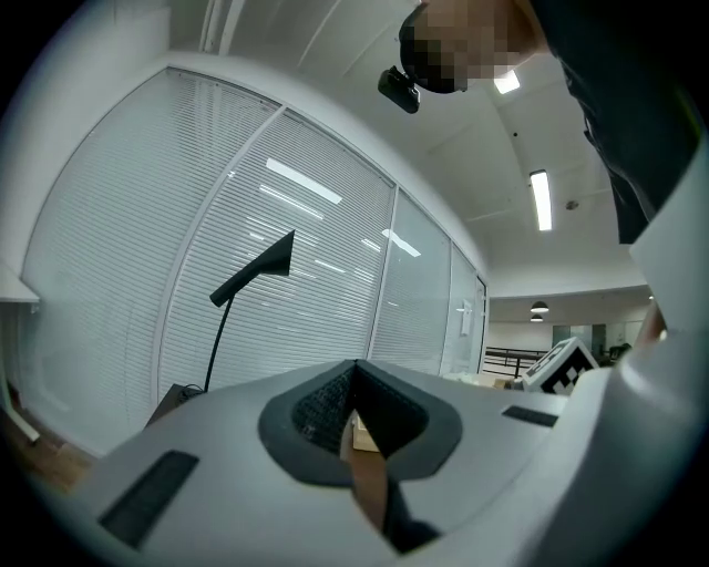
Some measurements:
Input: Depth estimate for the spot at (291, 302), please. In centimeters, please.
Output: I'd say 75.1 cm.
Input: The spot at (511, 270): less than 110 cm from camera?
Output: no
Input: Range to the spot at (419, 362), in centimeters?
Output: It's about 129.8 cm away.
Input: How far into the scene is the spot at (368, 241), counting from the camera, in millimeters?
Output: The camera is 1062 mm from the spot at (368, 241).
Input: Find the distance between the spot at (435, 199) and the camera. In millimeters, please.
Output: Close to 1759 mm.
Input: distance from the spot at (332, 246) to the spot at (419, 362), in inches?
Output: Somewhere around 46.6 in.
